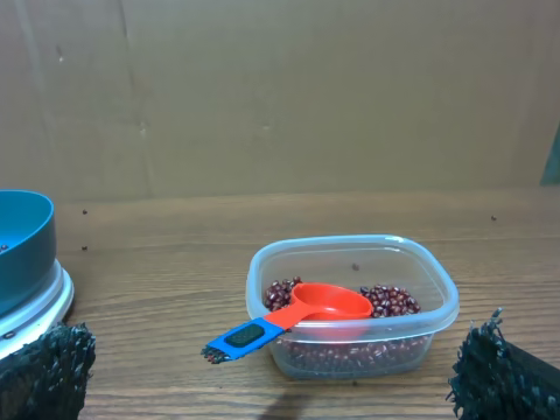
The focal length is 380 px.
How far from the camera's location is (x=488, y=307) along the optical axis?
37.2cm

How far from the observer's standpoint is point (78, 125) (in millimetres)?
576

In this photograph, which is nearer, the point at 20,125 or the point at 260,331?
the point at 260,331

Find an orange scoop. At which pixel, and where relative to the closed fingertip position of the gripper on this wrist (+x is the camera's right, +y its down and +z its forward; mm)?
(330, 300), offset (43, 42, 226)

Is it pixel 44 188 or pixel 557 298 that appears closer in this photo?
pixel 557 298

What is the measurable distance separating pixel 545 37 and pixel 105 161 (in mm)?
689

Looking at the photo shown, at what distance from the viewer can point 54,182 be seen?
0.61 metres

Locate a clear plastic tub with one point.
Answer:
[429, 321]

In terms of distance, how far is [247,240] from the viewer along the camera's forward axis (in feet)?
1.63

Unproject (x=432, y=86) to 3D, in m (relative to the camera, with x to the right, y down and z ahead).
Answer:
(0.230, -0.186, 0.569)

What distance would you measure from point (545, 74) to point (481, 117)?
0.11 meters

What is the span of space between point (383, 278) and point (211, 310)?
0.17 m

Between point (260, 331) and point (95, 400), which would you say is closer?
point (260, 331)

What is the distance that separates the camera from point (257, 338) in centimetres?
22.4

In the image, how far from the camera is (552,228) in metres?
0.51

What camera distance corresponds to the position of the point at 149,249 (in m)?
0.48

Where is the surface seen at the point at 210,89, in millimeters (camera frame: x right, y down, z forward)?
(-103, -179, 560)

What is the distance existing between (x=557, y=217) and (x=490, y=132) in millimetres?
161

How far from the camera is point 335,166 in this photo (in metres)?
0.62
